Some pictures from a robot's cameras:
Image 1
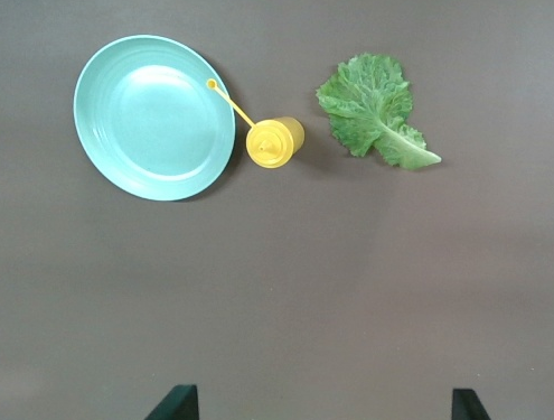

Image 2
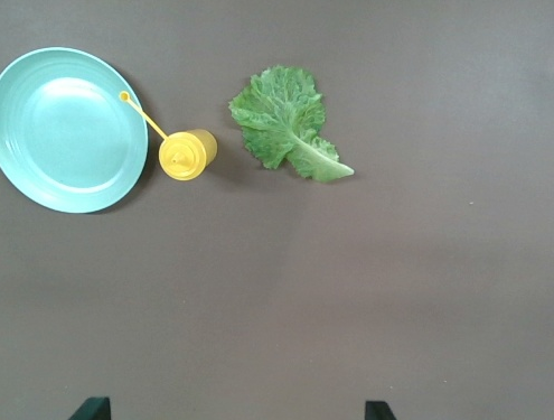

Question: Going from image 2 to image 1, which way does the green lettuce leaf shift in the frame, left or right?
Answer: right

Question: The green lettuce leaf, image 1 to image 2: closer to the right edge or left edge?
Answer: left edge

